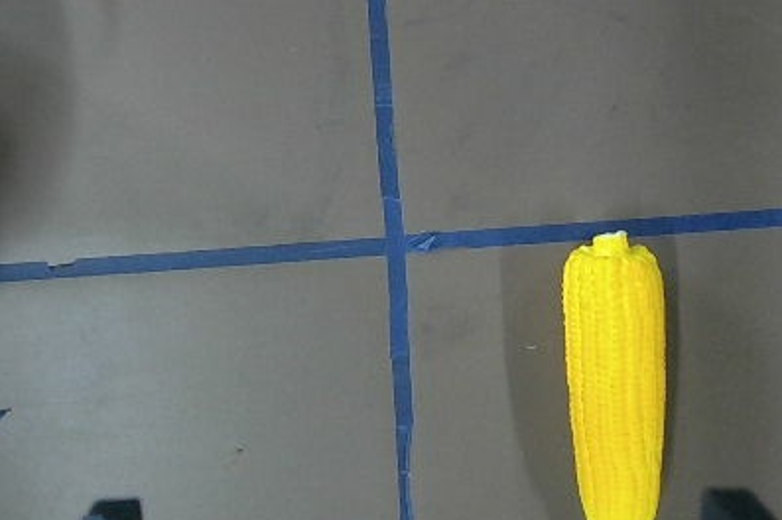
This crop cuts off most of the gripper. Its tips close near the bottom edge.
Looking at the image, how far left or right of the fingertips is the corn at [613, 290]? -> right: 11.7cm
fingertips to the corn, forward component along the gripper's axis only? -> ~29.6cm
